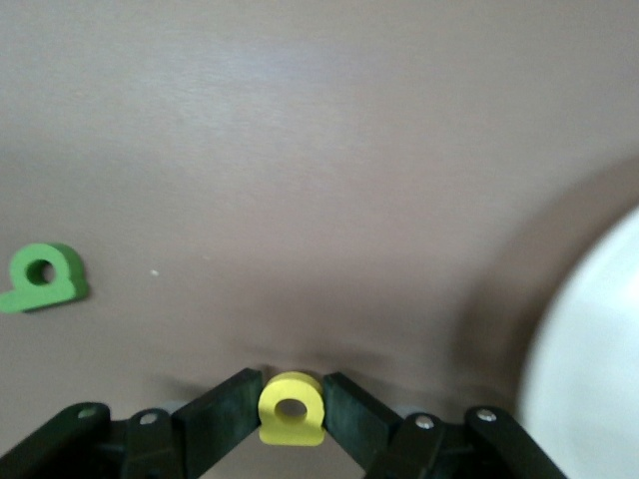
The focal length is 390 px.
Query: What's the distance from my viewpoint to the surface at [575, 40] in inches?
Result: roughly 5.7 inches
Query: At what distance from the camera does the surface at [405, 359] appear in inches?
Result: roughly 6.2 inches
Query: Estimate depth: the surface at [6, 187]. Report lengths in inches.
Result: roughly 6.1 inches
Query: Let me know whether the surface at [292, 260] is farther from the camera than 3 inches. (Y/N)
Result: Y
